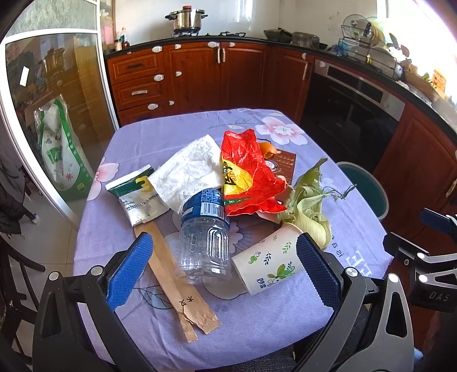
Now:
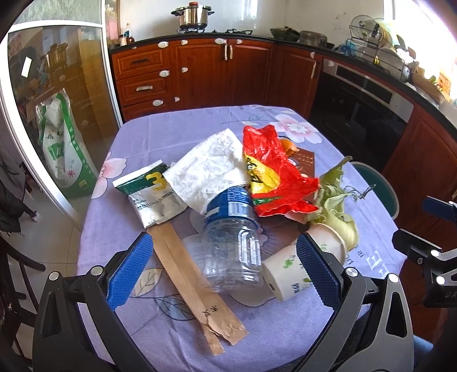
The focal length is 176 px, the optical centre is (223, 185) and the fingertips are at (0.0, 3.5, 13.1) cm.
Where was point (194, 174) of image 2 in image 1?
[175, 178]
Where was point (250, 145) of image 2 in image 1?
[228, 149]
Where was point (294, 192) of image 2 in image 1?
[263, 193]
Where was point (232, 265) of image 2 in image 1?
[200, 258]
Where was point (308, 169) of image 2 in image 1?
[286, 170]
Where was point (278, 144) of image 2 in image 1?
[256, 147]
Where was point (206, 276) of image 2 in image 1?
[179, 267]
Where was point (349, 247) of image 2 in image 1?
[321, 246]
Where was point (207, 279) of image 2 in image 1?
[180, 269]
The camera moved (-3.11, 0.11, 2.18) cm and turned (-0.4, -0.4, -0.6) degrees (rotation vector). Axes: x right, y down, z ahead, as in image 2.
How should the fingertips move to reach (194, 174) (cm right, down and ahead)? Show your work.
In image 1: (175, 178)
Lens distortion: small
Corrected for the turn = (175, 178) rotated by (0.4, 0.4, 0.6) degrees = (176, 176)
Shift in x = 176 - 194 = -18 px
Pixels from centre = 176 - 223 = -47 px
Depth = (focal length × move right - pixels from centre × move ahead) / shift = (176 × (-3.11) - (-47) × 2.18) / (-18) = (-547.36 - (-102.46)) / (-18) = -444.9 / (-18) = 24.7 cm
Right of the camera = (x - centre x) × depth / focal length = (194 - 223) × 24.7 / 176 = -4.1 cm
Down from the camera = (y - centre y) × depth / focal length = (174 - 185) × 24.7 / 176 = -1.5 cm
Offset = (right, down, depth) - fingertips = (-4.1, -1.5, 24.7) - (0.0, 3.5, 13.1) = (-4.1, -5.0, 11.6) cm
Is that point where the fingertips would close? no
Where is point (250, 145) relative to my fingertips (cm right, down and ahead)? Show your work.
In image 1: (228, 149)
Lens distortion: small
Corrected for the turn = (228, 149) rotated by (0.4, 0.4, 0.6) degrees = (230, 148)
Shift in x = 230 - 250 = -20 px
Pixels from centre = 230 - 223 = 7 px
Depth = (focal length × move right - pixels from centre × move ahead) / shift = (176 × (-3.11) - 7 × 2.18) / (-20) = (-547.36 - 15.26) / (-20) = -562.62 / (-20) = 28.1 cm
Right of the camera ≈ 4.5 cm
Down from the camera ≈ -6.6 cm
Offset = (right, down, depth) - fingertips = (4.5, -6.6, 28.1) - (0.0, 3.5, 13.1) = (4.5, -10.1, 15.0) cm
Is that point where the fingertips would close? no
